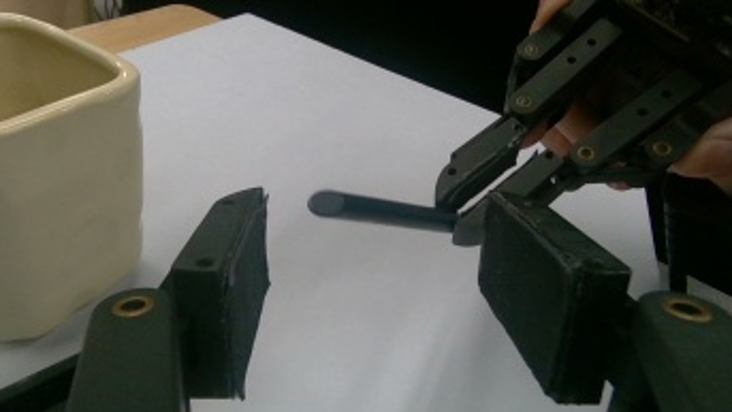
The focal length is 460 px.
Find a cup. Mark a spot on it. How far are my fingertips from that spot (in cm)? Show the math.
Where the fingertips would meet: pixel (370, 246), depth ~ 11.2 cm
Cup: pixel (9, 156), depth ~ 14.3 cm
Forward = object depth - fingertip depth = 14.3 - 11.2 = 3.1 cm
Right of the fingertips ~ -10.9 cm
Down from the fingertips ~ -2.6 cm
Straight-line distance = sqrt(forward**2 + right**2 + down**2) = sqrt(3.1**2 + (-10.9)**2 + (-2.6)**2) = 11.6 cm
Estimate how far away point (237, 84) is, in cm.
42.7
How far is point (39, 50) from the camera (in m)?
0.199
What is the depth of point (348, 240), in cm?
30.0
